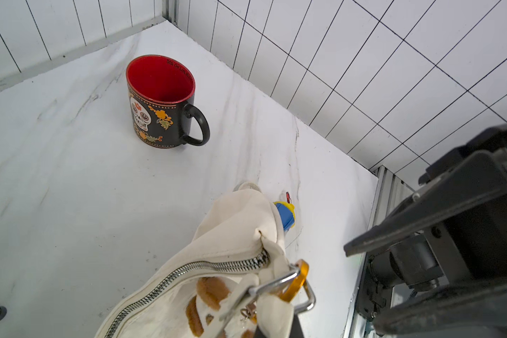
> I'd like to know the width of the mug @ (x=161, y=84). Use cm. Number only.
10.2
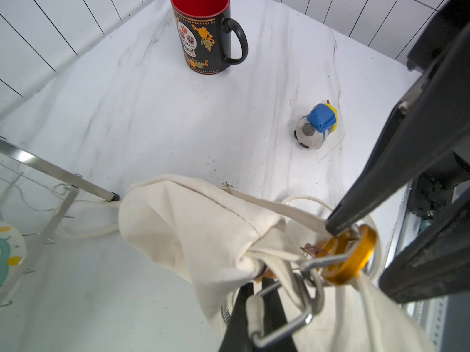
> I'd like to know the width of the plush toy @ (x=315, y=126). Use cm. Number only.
5.0
